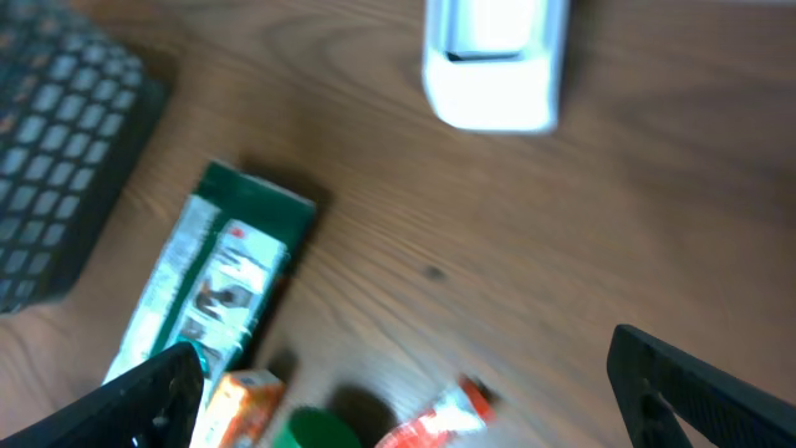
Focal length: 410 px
1. Sliding the camera sideways to centre the small orange box at <250, 391>, which way should it move, right or left? Return JSON.
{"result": "left"}
2. If someone slid the green-lidded jar at <314, 429> farther out on the gripper's same side, would it move right or left as seen by the camera? Return JSON.
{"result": "left"}
